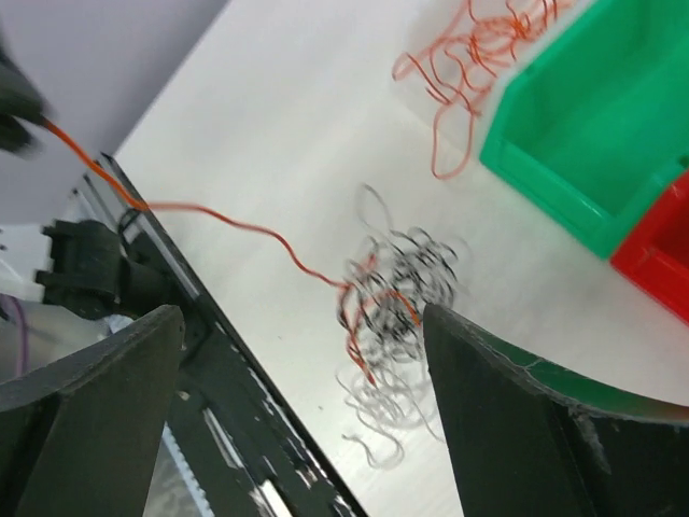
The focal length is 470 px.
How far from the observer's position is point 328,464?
0.388 meters

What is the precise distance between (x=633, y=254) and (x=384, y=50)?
0.323 metres

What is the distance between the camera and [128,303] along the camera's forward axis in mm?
475

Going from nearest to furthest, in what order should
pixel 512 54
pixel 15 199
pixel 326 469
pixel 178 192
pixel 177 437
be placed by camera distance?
pixel 326 469 → pixel 512 54 → pixel 177 437 → pixel 178 192 → pixel 15 199

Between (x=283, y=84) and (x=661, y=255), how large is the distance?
425 millimetres

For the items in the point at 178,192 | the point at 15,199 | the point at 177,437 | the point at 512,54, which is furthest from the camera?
the point at 15,199

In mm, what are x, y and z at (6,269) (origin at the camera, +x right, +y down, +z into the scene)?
(-299, 10, 385)

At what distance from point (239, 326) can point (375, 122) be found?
0.250m

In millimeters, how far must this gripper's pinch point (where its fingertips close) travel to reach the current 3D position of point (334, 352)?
277

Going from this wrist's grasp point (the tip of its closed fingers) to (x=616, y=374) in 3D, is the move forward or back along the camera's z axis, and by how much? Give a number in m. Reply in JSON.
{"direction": "forward", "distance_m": 0.171}

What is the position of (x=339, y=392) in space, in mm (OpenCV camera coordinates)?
(-5, 116, 403)

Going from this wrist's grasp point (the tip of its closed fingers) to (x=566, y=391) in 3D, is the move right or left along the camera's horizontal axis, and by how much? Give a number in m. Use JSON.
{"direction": "right", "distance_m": 0.052}

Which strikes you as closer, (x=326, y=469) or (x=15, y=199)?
(x=326, y=469)

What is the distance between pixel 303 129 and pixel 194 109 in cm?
20.1

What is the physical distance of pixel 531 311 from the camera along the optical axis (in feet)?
1.162

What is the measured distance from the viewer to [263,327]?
461 mm

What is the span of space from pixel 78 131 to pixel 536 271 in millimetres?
660

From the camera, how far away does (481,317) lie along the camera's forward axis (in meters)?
0.370

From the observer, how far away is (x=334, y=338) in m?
0.421

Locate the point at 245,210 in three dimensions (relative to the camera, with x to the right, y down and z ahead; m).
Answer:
(-0.112, -0.054, 0.521)

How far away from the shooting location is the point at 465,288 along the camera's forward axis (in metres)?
0.382

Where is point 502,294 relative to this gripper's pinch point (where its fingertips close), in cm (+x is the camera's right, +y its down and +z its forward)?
(13.4, 1.0, 21.9)

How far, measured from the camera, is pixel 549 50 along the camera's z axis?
0.323 meters

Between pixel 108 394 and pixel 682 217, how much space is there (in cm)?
31.2

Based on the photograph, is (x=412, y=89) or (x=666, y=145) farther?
(x=412, y=89)

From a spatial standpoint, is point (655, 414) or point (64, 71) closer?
point (655, 414)

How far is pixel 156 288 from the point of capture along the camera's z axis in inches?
19.83
